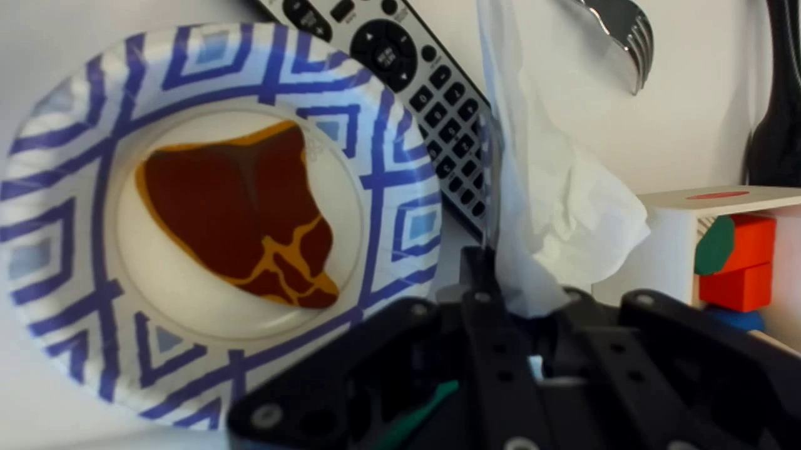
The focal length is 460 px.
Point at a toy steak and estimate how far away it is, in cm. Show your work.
Pixel: (237, 207)
Opposite edges: (220, 141), (252, 294)
Size in the image = √((252 - 220)² + (294 - 141)²) = 156 px
True size ≈ 6.6 cm
Distance from the camera = focal length · true size / size in the image = 460 · 6.6 / 156 = 19.5 cm
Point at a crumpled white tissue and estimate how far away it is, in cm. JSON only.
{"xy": [563, 219], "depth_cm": 15.3}
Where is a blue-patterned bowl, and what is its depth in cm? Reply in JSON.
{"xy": [400, 237], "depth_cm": 20.8}
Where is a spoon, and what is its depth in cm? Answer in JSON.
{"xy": [492, 187], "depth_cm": 15.4}
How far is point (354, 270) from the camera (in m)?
0.22
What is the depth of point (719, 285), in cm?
31.4
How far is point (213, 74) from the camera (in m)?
0.17
